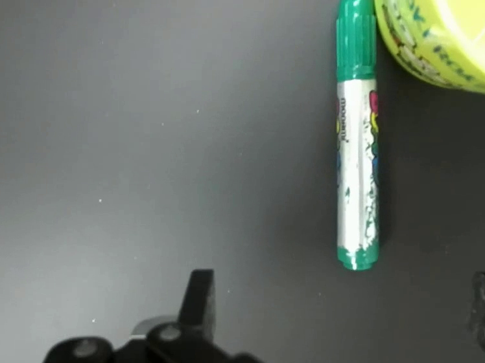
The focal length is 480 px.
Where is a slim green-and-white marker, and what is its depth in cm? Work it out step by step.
Position in the image: (357, 169)
Edge pixels: (337, 134), (378, 134)
Apparent size = 378 − 337 = 41 px
Real size ≈ 1.7 cm
Depth = focal length × real size ÷ apparent size = 480 × 1.7 ÷ 41 = 19.9 cm
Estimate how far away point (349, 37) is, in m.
0.20
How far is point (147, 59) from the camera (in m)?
0.22
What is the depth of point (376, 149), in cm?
20.9
